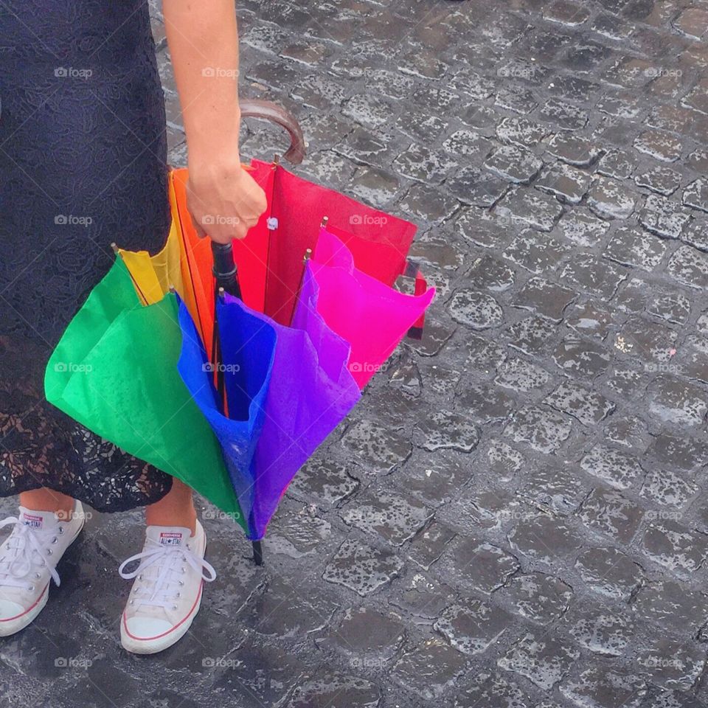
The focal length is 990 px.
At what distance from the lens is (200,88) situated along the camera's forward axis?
2072mm

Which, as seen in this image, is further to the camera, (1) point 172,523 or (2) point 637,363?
(2) point 637,363

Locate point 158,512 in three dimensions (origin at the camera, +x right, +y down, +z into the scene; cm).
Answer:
(-56, 46, 287)

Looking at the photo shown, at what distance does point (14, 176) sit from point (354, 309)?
81 centimetres

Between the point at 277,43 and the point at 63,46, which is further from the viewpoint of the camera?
the point at 277,43

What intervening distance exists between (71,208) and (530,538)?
1.75 meters

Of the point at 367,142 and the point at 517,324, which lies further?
the point at 367,142

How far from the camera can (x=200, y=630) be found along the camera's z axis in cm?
287

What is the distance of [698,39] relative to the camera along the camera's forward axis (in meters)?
5.21

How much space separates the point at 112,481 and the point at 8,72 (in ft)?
3.51

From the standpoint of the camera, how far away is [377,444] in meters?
3.41

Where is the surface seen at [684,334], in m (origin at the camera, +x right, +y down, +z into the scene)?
(1.26, -0.07, 3.80)

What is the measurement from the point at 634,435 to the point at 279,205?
63.4 inches

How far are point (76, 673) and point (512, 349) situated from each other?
1.90 m

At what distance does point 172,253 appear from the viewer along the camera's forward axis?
246 cm

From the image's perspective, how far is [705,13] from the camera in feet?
17.7

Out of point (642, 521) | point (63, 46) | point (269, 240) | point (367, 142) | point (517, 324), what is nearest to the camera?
point (63, 46)

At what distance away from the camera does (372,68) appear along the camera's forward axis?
16.3 ft

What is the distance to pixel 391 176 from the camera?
4.39 meters

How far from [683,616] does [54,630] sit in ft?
6.03

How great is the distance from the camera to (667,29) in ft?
17.3

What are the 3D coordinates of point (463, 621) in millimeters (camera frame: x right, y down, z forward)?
(320, 782, 2910)

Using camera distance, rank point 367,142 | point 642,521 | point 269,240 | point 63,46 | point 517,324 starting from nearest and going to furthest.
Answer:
point 63,46 → point 269,240 → point 642,521 → point 517,324 → point 367,142
